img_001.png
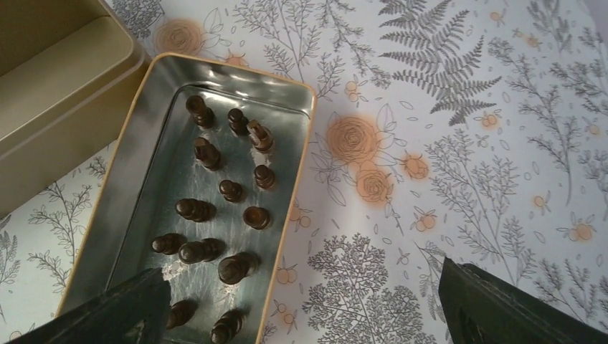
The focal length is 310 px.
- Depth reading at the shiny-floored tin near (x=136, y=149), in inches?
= 8.5
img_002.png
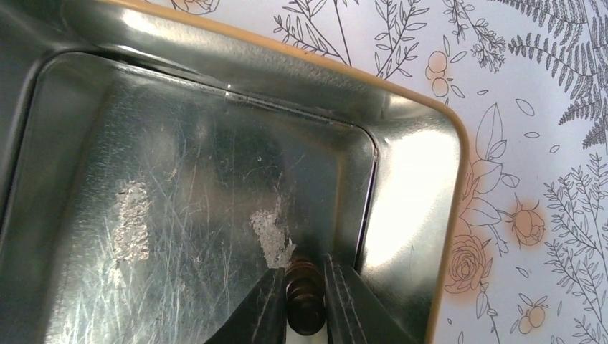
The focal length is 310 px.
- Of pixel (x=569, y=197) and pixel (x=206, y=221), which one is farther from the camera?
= pixel (x=569, y=197)
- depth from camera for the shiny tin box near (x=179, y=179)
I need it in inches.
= 4.1
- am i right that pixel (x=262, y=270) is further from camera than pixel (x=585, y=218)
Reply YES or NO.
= NO
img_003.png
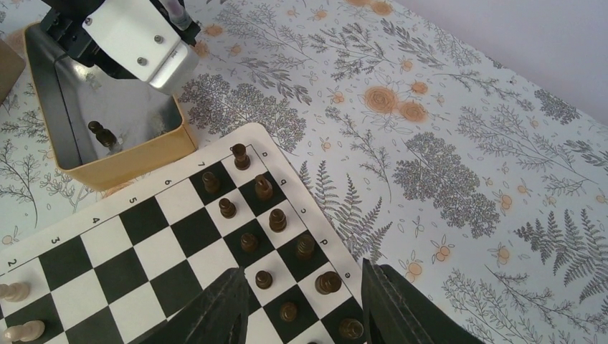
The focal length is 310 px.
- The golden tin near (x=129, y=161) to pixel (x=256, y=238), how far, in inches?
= 5.4
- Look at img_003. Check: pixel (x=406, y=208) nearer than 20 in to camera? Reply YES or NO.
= YES
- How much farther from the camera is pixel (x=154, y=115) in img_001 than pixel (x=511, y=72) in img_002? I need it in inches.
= 3.6
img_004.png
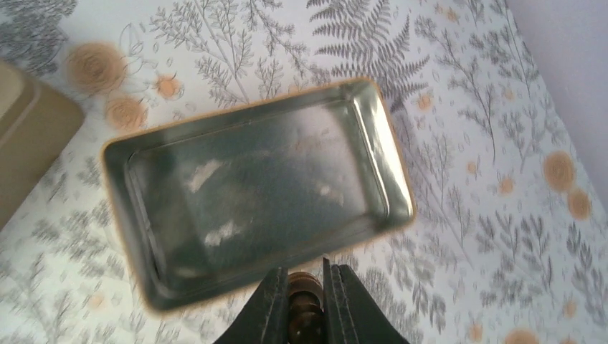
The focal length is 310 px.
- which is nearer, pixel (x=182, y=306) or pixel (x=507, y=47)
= pixel (x=182, y=306)
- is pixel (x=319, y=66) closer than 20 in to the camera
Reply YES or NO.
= YES
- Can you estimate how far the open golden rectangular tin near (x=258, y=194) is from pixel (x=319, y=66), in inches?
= 4.8
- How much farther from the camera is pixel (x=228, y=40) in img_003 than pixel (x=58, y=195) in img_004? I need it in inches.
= 6.8
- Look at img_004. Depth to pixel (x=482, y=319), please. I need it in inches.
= 11.1
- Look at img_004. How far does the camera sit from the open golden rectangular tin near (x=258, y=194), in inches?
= 9.8
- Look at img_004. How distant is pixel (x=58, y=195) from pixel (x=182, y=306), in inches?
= 4.8
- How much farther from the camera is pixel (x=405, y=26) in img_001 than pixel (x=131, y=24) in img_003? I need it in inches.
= 2.5
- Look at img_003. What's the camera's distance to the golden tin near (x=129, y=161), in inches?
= 11.1
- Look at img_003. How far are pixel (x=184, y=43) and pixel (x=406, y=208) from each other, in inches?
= 10.0
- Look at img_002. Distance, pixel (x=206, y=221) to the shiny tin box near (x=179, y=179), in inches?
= 0.7
